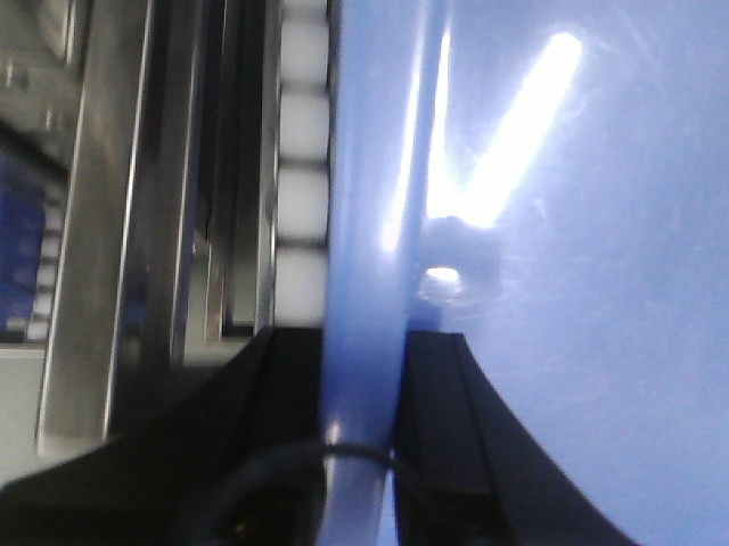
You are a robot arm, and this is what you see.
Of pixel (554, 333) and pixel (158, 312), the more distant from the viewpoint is pixel (158, 312).
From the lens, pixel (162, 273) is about 25.6 cm away.
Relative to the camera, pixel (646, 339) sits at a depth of 18.6 cm.
